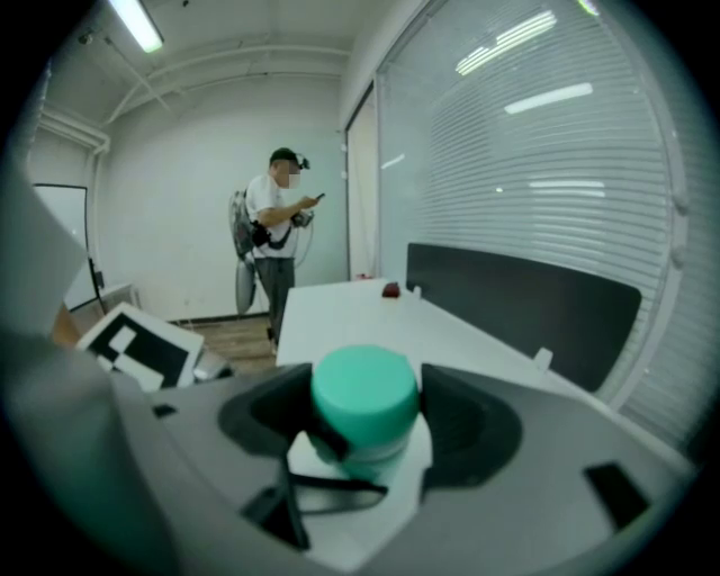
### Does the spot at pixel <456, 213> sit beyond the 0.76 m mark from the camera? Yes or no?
No.

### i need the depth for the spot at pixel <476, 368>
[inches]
I'd estimate 13.4 in.

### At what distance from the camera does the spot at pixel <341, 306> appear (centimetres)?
Roughly 70.6 cm from the viewpoint.

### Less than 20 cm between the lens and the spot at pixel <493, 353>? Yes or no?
No.

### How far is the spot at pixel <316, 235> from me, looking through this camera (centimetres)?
Approximately 193.5 cm.

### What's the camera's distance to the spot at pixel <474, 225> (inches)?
Looks like 19.3 in.

